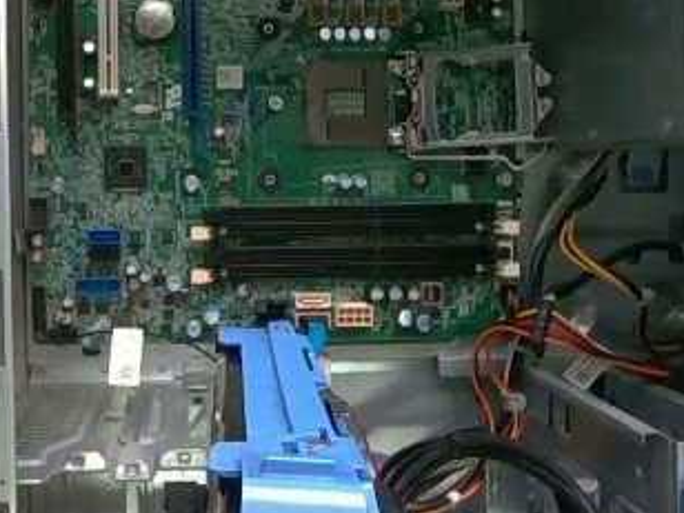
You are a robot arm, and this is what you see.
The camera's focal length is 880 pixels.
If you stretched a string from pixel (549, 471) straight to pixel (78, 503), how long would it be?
That's roughly 23.1cm.
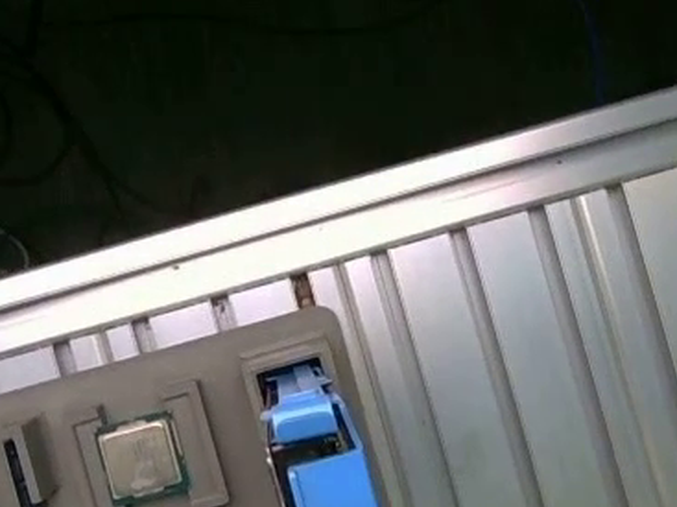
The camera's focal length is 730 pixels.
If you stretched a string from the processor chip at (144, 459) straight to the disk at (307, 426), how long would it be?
That's roughly 16.4cm.
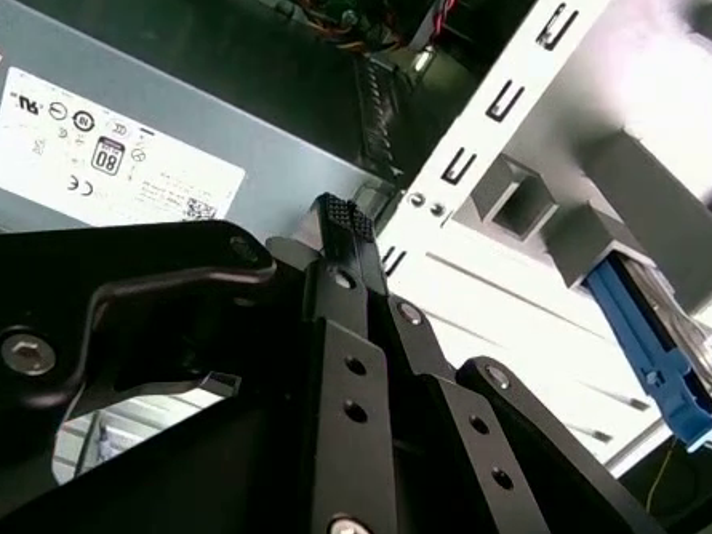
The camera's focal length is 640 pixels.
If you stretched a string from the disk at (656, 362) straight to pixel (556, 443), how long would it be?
That's roughly 22.2cm.
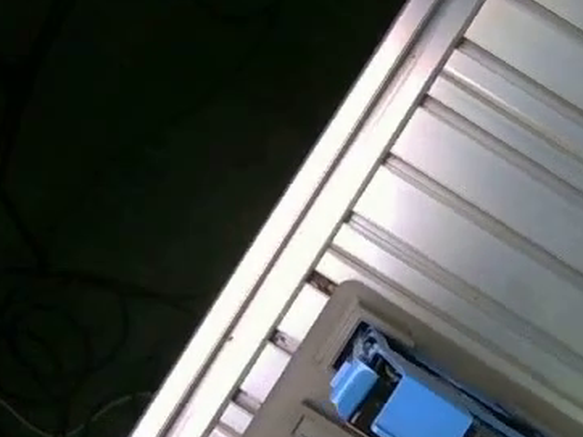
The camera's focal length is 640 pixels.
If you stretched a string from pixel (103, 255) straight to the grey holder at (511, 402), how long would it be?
That's roughly 100.8cm.
